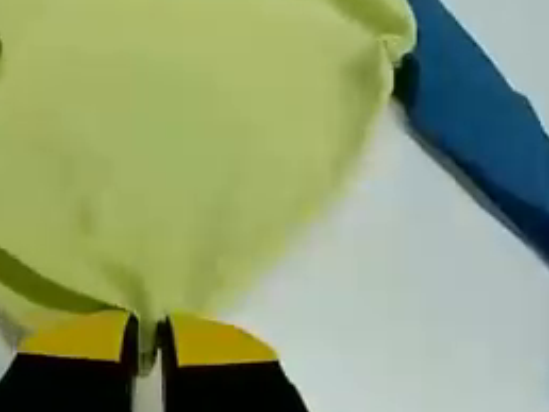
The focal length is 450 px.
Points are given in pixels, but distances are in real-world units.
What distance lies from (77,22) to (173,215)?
109 millimetres

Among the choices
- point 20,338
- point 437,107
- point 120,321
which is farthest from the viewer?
point 437,107

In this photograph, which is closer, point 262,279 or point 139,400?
point 139,400

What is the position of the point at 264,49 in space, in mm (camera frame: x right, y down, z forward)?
(-3, -78, 217)

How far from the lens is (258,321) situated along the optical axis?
170mm

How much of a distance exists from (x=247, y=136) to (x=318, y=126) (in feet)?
0.12

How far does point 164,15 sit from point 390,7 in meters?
0.14

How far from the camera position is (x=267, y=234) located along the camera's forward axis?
6.77 inches

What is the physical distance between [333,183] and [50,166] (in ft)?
0.39

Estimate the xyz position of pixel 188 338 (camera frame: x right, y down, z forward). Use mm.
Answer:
(-18, 31, 99)

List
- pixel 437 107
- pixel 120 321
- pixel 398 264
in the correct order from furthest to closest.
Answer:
pixel 437 107
pixel 398 264
pixel 120 321

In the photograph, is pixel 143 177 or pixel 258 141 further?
pixel 258 141

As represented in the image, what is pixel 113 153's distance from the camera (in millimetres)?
158

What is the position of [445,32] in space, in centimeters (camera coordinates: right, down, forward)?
(13.3, -11.6, 29.9)

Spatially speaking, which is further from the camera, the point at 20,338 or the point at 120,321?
the point at 20,338

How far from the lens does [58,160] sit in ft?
0.49

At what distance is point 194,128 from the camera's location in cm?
17.7

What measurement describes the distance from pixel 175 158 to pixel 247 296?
61 mm

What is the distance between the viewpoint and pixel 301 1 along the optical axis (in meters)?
0.25

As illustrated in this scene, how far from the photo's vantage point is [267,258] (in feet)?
0.57

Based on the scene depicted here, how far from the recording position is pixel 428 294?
203mm

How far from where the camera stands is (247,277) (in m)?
0.17

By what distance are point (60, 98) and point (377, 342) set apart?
0.549ft
